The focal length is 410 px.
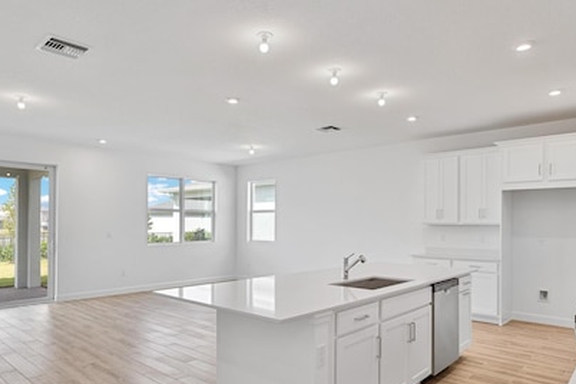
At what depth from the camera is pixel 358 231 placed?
7.39 metres

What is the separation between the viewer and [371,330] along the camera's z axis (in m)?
2.63

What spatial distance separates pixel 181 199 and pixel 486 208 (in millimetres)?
5689

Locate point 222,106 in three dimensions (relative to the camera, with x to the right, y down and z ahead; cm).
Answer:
(-78, -98, 484)

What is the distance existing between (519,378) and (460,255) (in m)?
2.47

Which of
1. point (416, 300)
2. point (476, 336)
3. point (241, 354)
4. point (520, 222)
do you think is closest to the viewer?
point (241, 354)

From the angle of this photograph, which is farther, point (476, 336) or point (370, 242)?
point (370, 242)

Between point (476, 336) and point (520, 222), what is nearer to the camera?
point (476, 336)

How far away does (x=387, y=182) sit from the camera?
706 cm

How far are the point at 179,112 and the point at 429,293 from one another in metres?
3.51

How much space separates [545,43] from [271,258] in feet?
21.2

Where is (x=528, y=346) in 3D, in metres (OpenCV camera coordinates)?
(2.61, 1.70, 4.52)

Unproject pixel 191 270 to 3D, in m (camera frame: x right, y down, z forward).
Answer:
(-2.10, 1.70, 8.54)

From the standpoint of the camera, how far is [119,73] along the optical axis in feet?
12.3

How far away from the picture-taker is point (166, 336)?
15.3 feet

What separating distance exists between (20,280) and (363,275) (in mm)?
5800

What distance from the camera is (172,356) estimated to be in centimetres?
394

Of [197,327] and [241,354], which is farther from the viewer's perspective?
[197,327]

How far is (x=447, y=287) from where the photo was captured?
369 cm

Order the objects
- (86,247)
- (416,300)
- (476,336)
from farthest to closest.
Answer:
(86,247) → (476,336) → (416,300)

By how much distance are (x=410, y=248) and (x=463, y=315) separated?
8.57ft

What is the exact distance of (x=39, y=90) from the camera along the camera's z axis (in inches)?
164

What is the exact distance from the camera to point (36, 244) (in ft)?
21.2
